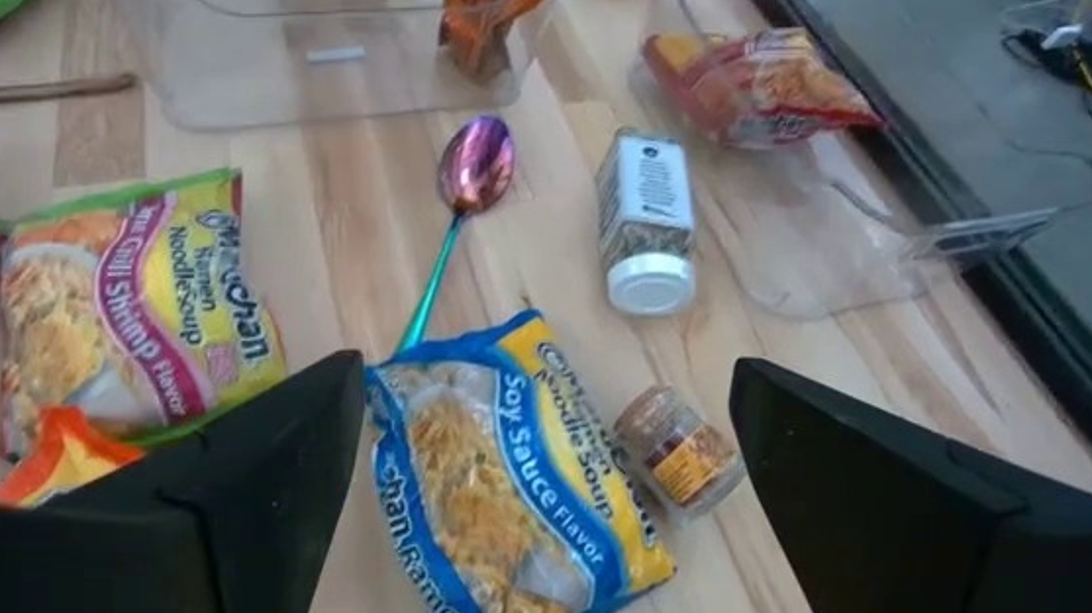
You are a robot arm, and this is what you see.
What's the distance to the small brown-capped jar from the camera position?
A. 11 inches
B. 21 inches
C. 3 inches
D. 6 inches

A

What's the distance to the iridescent spoon from the camera position?
A. 4 inches
B. 15 inches
C. 9 inches
D. 6 inches

B

Tell me if the small brown-capped jar would slide into a 0.7 inches opening without touching the sides.
A. No
B. Yes

A

